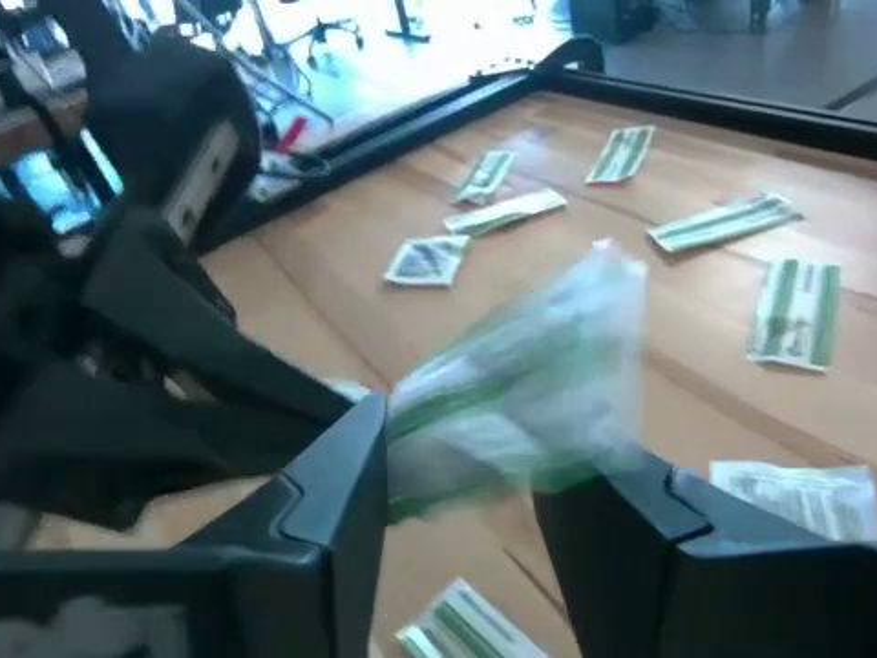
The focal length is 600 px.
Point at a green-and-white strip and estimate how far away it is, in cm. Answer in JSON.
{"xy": [735, 220], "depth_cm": 37.9}
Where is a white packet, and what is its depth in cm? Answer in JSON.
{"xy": [516, 410], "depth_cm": 8.8}
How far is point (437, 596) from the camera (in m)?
0.238
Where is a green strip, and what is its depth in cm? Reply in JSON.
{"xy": [828, 295], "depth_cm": 30.9}
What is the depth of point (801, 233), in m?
0.354
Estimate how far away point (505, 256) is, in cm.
41.2
